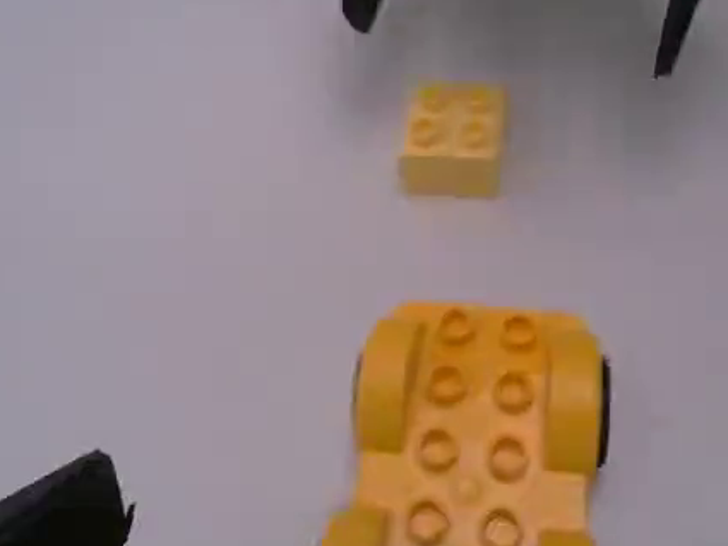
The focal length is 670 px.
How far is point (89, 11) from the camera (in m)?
0.310
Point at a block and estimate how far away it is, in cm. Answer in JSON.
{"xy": [453, 151], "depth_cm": 21.3}
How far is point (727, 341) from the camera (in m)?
0.189
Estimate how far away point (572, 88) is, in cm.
25.7
